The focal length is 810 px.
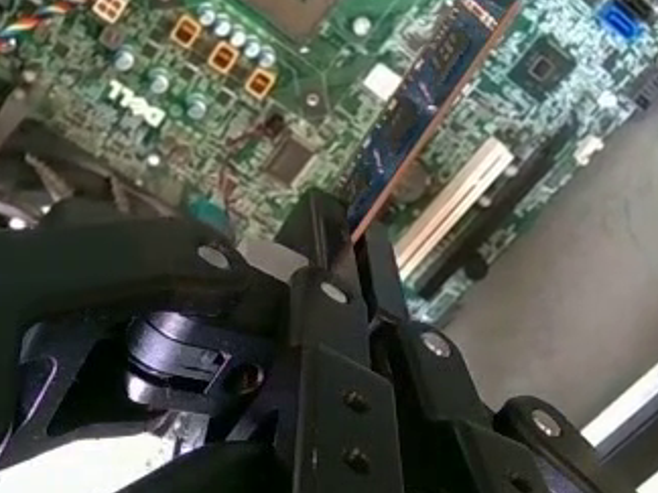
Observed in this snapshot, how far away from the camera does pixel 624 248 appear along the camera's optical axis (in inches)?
12.83

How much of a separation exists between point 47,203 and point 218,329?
17.9cm

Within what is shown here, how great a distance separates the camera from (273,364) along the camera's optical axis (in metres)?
0.105

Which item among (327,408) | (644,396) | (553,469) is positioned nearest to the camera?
(327,408)

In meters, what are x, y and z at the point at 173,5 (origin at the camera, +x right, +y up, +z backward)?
(-0.064, 0.099, -0.330)

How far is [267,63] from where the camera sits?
33.6 centimetres

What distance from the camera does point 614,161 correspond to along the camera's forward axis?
360 mm

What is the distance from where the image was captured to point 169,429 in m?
0.109

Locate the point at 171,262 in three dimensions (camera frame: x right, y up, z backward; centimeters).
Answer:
(-2.1, -0.2, -10.6)

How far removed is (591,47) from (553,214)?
0.250ft

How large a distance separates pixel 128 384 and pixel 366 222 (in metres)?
0.064

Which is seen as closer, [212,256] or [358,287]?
[212,256]

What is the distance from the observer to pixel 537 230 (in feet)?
1.256

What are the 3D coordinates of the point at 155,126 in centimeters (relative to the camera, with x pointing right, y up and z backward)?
(-7.7, 5.3, -35.4)

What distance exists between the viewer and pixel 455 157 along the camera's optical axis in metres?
0.370

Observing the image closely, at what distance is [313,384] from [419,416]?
0.069 feet

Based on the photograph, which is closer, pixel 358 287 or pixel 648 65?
pixel 358 287

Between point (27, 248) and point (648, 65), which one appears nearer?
point (27, 248)

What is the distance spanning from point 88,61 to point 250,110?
7.2cm

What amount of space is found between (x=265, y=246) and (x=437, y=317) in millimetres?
286

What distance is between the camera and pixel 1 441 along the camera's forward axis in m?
0.069

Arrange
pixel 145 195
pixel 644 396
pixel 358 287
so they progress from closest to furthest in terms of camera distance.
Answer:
pixel 358 287 < pixel 644 396 < pixel 145 195

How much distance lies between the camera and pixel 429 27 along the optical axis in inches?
13.45
